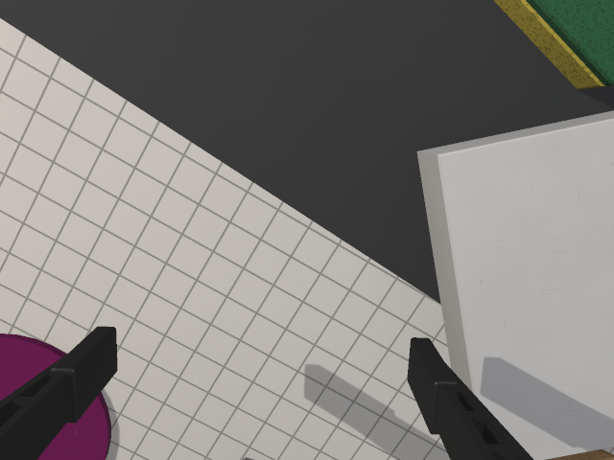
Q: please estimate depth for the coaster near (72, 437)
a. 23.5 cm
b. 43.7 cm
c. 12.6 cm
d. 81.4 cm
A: a. 23.5 cm
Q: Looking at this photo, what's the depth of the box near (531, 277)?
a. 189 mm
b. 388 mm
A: a. 189 mm
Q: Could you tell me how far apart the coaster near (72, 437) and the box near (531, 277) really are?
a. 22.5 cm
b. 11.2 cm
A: a. 22.5 cm
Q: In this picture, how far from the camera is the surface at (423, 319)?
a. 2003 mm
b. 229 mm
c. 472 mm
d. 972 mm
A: b. 229 mm
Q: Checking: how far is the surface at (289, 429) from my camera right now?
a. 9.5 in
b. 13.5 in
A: a. 9.5 in
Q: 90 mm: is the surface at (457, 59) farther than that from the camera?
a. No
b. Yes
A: b. Yes
